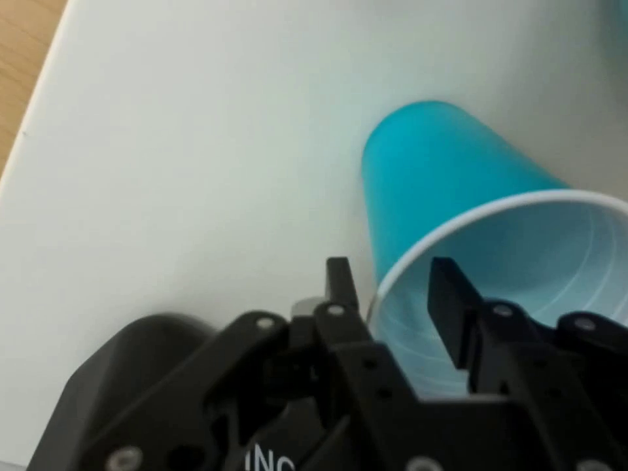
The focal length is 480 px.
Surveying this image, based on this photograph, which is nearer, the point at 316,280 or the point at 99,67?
the point at 99,67

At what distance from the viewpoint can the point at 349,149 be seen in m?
0.252

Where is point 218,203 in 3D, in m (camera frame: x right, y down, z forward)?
(-0.053, -0.018, 0.267)

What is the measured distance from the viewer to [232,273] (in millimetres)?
297

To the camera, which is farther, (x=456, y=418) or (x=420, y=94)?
(x=420, y=94)

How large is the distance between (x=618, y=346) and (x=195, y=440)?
0.092 m

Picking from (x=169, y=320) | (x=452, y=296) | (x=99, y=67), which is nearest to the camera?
(x=452, y=296)

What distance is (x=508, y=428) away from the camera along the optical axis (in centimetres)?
8.3

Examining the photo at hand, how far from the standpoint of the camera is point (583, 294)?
0.614ft

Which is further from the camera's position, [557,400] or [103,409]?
[103,409]

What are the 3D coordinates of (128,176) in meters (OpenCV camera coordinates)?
(-0.098, -0.031, 0.252)

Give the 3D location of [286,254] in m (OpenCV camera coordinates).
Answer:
(-0.017, 0.011, 0.291)

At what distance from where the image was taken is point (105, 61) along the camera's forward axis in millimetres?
217

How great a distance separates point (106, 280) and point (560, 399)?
10.65 inches

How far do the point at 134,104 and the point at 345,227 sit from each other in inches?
5.15

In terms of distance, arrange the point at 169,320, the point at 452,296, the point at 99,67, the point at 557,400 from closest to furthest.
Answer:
the point at 557,400
the point at 452,296
the point at 99,67
the point at 169,320

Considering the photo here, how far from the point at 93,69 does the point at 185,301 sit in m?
0.150

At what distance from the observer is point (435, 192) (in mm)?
155

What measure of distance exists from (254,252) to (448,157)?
0.151 m

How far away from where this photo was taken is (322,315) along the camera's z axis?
124mm

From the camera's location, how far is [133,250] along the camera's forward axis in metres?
0.281

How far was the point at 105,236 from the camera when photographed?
273 millimetres
